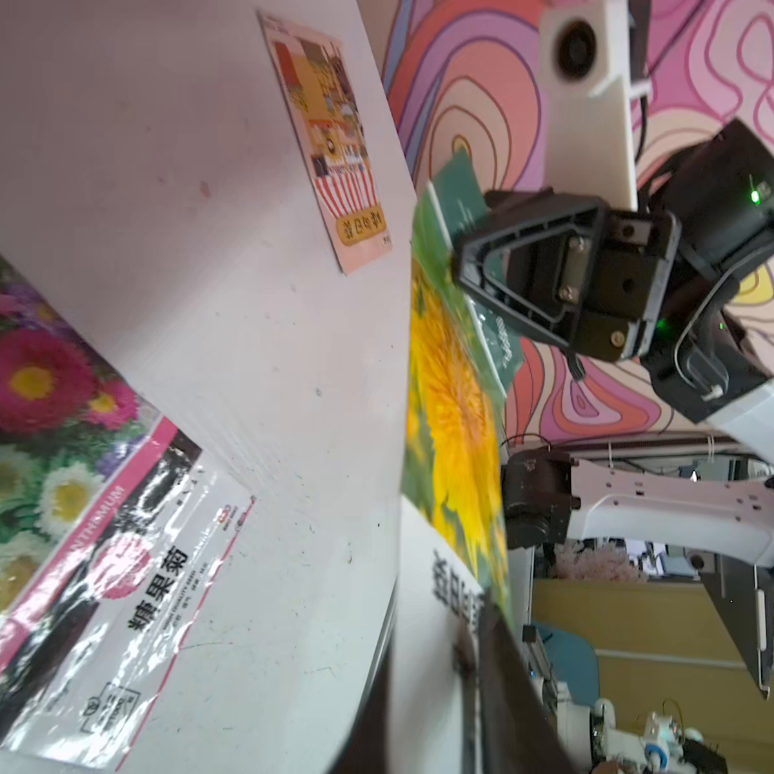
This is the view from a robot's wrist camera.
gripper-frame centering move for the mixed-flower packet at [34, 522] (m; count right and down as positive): [-0.15, 0.02]
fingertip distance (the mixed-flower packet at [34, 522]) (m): 0.16
